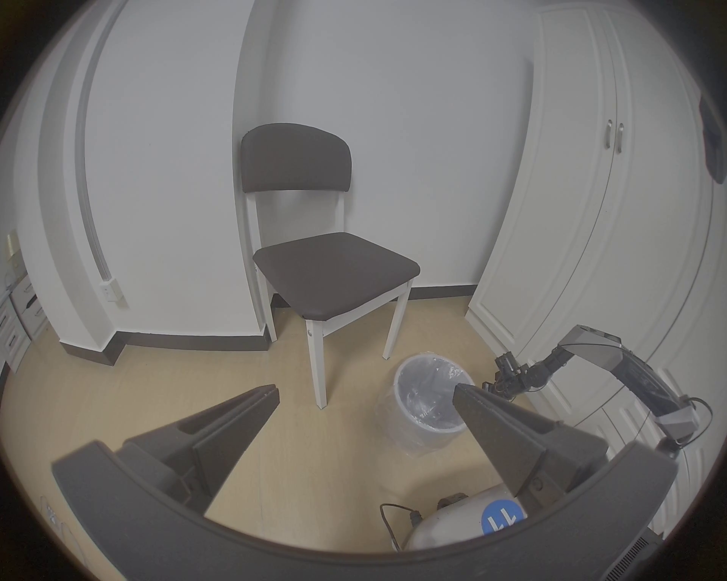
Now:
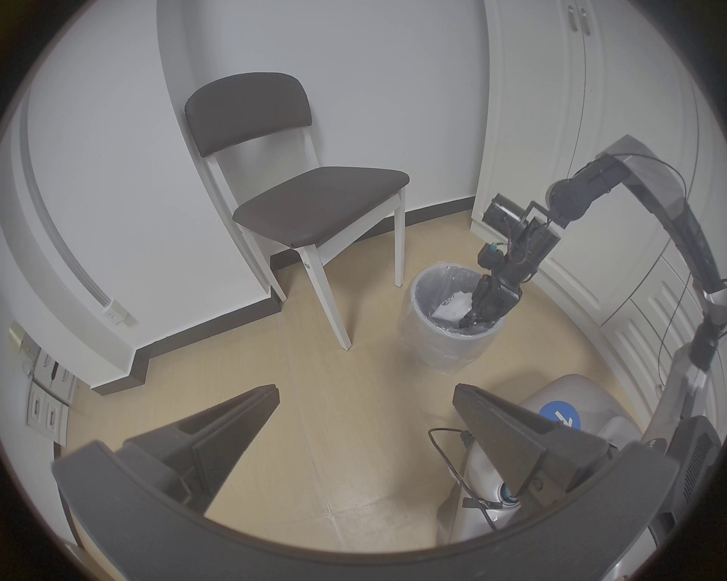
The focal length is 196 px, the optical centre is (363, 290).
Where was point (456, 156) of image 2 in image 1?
[467, 247]
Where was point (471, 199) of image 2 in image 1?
[473, 287]
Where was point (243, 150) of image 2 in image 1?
[281, 194]
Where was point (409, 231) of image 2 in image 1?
[409, 306]
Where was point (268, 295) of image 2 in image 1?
[261, 333]
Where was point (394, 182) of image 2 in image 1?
[406, 273]
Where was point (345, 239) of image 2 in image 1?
[349, 316]
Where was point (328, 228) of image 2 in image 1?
[338, 309]
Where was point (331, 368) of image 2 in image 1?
[301, 422]
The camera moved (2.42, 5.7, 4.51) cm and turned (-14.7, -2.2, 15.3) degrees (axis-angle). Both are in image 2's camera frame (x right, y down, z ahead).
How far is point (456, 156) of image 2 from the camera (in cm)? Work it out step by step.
Match in image 1: (467, 247)
Lens distortion: too large to triangulate
Depth by eye: about 87.8 cm
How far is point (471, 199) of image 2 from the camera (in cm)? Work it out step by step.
Match in image 1: (473, 287)
Lens distortion: too large to triangulate
Depth by eye: about 112.1 cm
